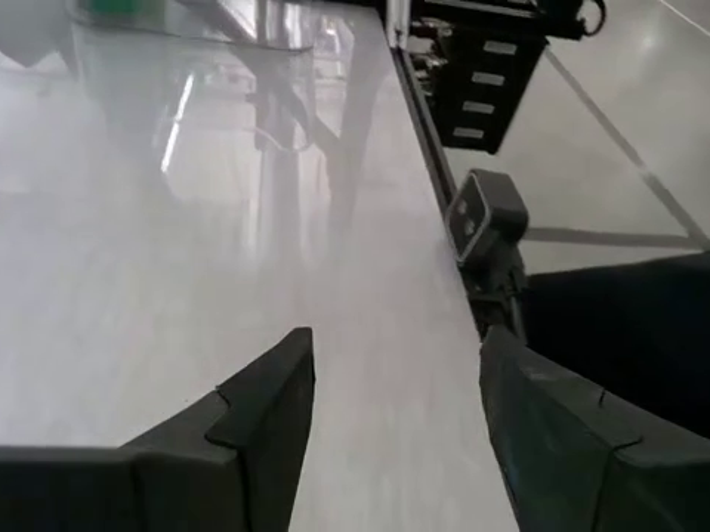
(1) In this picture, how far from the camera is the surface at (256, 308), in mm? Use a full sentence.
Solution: Along the camera's viewing axis, the surface at (256, 308) is 261 mm out.
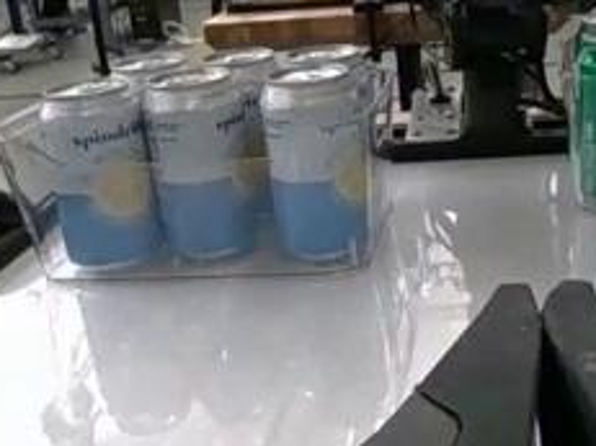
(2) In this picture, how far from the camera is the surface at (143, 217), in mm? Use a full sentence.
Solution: Along the camera's viewing axis, the surface at (143, 217) is 601 mm out.
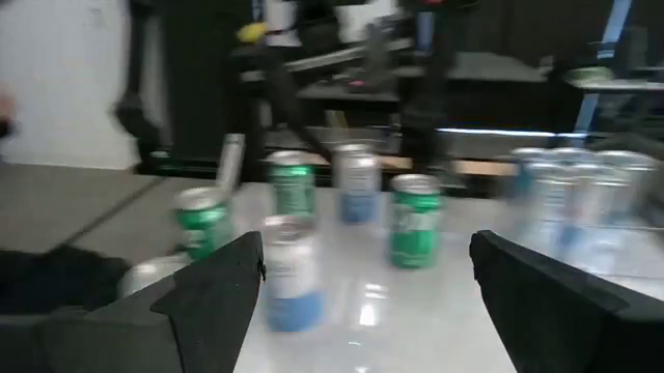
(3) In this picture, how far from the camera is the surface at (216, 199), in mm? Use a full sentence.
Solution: Along the camera's viewing axis, the surface at (216, 199) is 407 mm out.
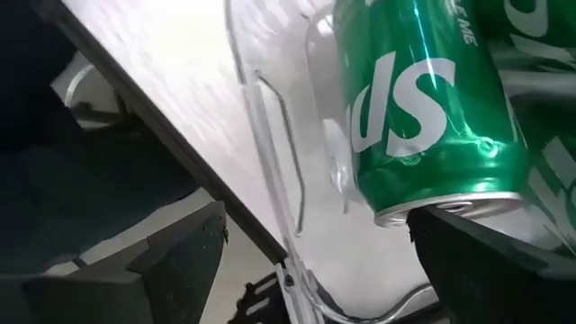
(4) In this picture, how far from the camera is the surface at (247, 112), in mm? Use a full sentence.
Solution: Along the camera's viewing axis, the surface at (247, 112) is 229 mm out.
